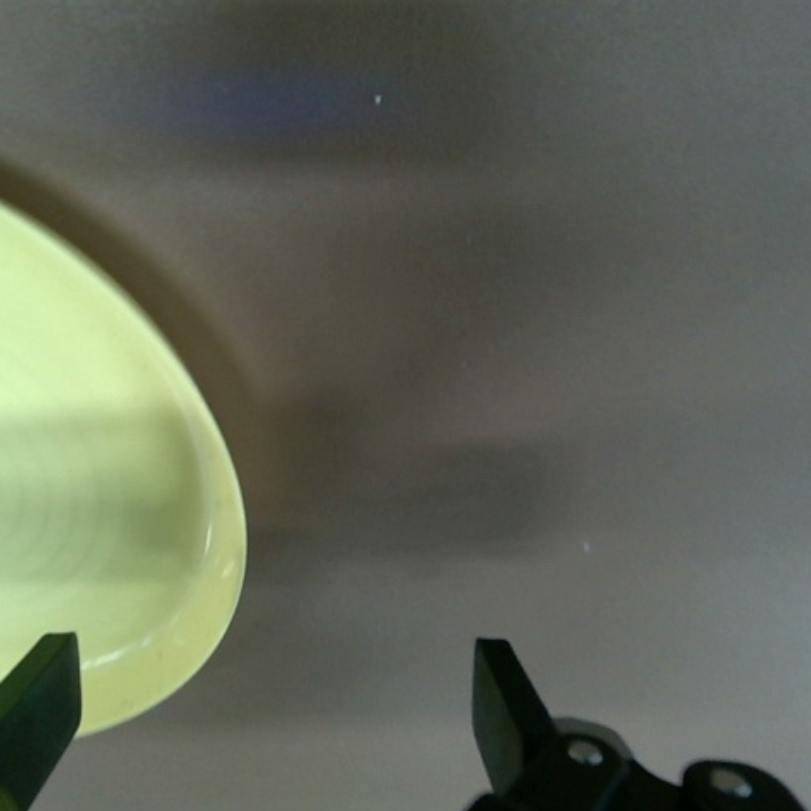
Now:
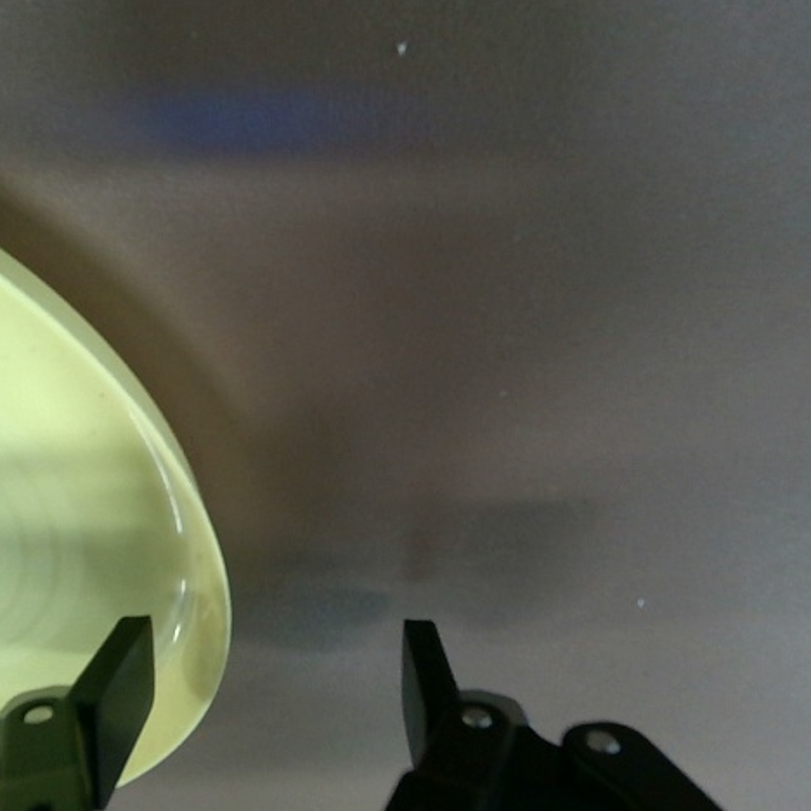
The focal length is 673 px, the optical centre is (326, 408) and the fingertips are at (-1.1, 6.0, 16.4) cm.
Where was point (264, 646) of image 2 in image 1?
[274, 587]
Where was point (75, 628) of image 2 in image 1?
[112, 571]
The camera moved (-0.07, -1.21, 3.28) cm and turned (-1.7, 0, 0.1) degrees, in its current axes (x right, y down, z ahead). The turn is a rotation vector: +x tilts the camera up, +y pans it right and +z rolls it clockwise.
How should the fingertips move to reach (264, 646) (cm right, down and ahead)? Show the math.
Match in image 1: (274, 587)
Lens distortion: small
With the camera's turn undone = (274, 587) rotated by (1.7, 0, -0.1) degrees = (275, 566)
Shift in y = 566 - 646 = -80 px
Pixels from centre = 566 - 408 = 158 px
Depth = (focal length * move down - pixels from centre * move ahead) / shift = (673 * (-1.21) - 158 * 3.28) / (-80) = (-814.33 - 518.24) / (-80) = -1332.57 / (-80) = 16.7 cm
Right of the camera = (x - centre x) * depth / focal length = (264 - 326) * 16.7 / 673 = -1.5 cm
Down from the camera = (y - centre y) * depth / focal length = (646 - 408) * 16.7 / 673 = 5.9 cm
From the fingertips = (right, down, depth) - fingertips = (-1.5, 5.9, 16.7) - (-1.1, 6.0, 16.4) = (-0.4, -0.1, 0.3) cm
Between the fingers? yes
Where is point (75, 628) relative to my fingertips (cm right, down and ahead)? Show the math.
Match in image 1: (112, 571)
Lens distortion: small
With the camera's turn undone = (112, 571) rotated by (1.7, 0, -0.1) degrees = (114, 550)
Shift in y = 550 - 628 = -78 px
Pixels from centre = 550 - 408 = 142 px
Depth = (focal length * move down - pixels from centre * move ahead) / shift = (673 * (-1.21) - 142 * 3.28) / (-78) = (-814.33 - 465.76) / (-78) = -1280.09 / (-78) = 16.4 cm
Right of the camera = (x - centre x) * depth / focal length = (75 - 326) * 16.4 / 673 = -6.1 cm
Down from the camera = (y - centre y) * depth / focal length = (628 - 408) * 16.4 / 673 = 5.4 cm
From the fingertips = (right, down, depth) - fingertips = (-6.1, 5.4, 16.4) - (-1.1, 6.0, 16.4) = (-5.0, -0.6, 0.0) cm
Between the fingers? no
